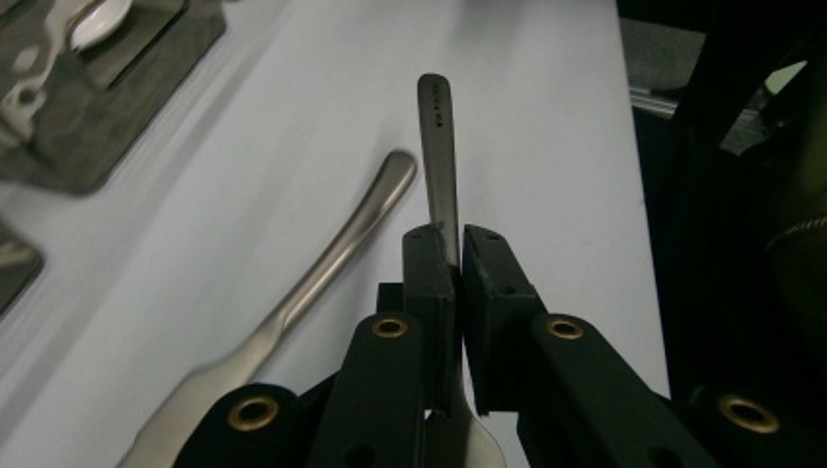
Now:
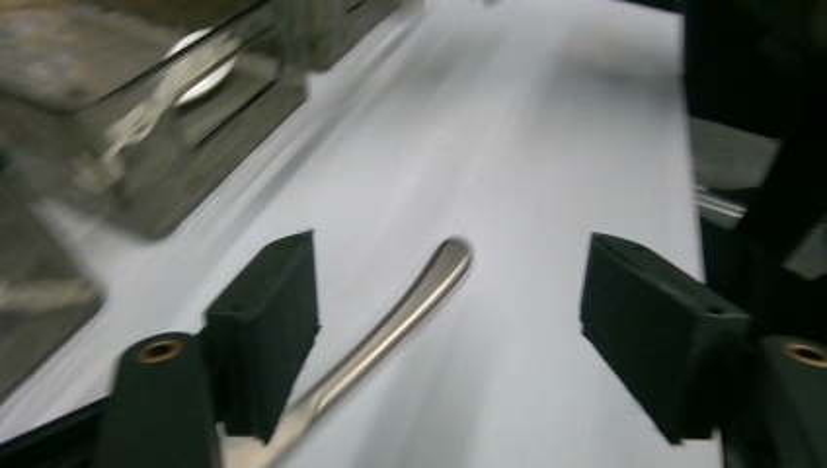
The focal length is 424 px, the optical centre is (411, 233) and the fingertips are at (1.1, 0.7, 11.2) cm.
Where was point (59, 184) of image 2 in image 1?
out of view
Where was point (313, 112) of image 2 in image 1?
[234, 43]
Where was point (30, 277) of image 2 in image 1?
out of view
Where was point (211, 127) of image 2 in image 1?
[121, 67]
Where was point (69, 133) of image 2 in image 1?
out of view
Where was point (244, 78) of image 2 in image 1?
[150, 14]
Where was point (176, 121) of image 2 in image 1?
[82, 69]
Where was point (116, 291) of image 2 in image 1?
[55, 248]
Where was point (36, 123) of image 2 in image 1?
out of view
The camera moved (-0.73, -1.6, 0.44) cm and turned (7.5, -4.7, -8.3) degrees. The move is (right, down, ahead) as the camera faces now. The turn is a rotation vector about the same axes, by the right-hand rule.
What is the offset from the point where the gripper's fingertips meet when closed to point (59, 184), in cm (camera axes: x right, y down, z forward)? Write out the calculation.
In image 1: out of view, so can't triangulate
Estimated depth ≈ 18.8 cm
Right of the camera ≈ -15.8 cm
Down from the camera ≈ -2.2 cm
Offset = (right, down, depth) - fingertips = (-15.8, -2.2, 18.8) - (1.1, 0.7, 11.2) = (-16.9, -2.9, 7.6) cm
Would the fingertips close on that exact spot? no
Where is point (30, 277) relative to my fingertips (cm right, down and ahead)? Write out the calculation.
In image 1: out of view, so can't triangulate
Estimated depth ≈ 14.7 cm
Right of the camera ≈ -13.4 cm
Down from the camera ≈ 1.6 cm
Offset = (right, down, depth) - fingertips = (-13.4, 1.6, 14.7) - (1.1, 0.7, 11.2) = (-14.5, 0.9, 3.5) cm
Would the fingertips close on that exact spot? no
